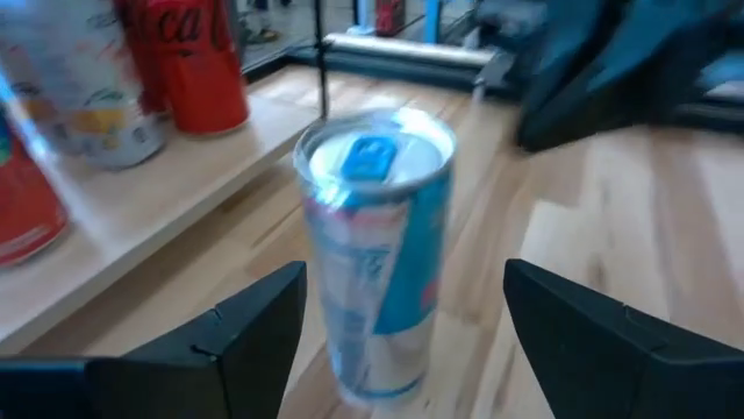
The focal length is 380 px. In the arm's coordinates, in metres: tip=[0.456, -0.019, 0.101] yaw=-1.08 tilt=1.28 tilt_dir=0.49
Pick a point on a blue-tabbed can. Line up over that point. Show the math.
Blue-tabbed can: pixel (376, 155)
Where the gripper would land: below the image
Error right in the image: about -0.010 m
Error up in the image: about 0.030 m
Image right, in the arm's axes = (cos(yaw), sin(yaw)) = (cos(-1.08), sin(-1.08)) = (0.471, -0.882)
Image up, in the arm's axes = (-sin(yaw), cos(yaw)) = (0.882, 0.471)
Move = error right * image right + error up * image up = -0.010 * (0.471, -0.882) + 0.030 * (0.882, 0.471) = (0.022, 0.023) m
Goal = tip + move = (0.456, -0.019) + (0.022, 0.023) = (0.478, 0.004) m
Length of the move = sqrt(0.022^2 + 0.023^2) = 0.032 m
Lined up before the move (within 0.02 m)? 0.032 >= 0.02, so no
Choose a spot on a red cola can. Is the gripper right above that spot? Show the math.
Red cola can: pixel (187, 22)
Where the gripper would land: below the image
Error right in the image: about -0.140 m
Error up in the image: about 0.209 m
Image right, in the arm's axes = (cos(yaw), sin(yaw)) = (cos(-1.08), sin(-1.08)) = (0.471, -0.882)
Image up, in the arm's axes = (-sin(yaw), cos(yaw)) = (0.882, 0.471)
Move = error right * image right + error up * image up = -0.140 * (0.471, -0.882) + 0.209 * (0.882, 0.471) = (0.118, 0.222) m
Goal = tip + move = (0.456, -0.019) + (0.118, 0.222) = (0.574, 0.203) m
Length of the move = sqrt(0.118^2 + 0.222^2) = 0.251 m
Lined up (within 0.02 m)? 0.251 >= 0.02, so no
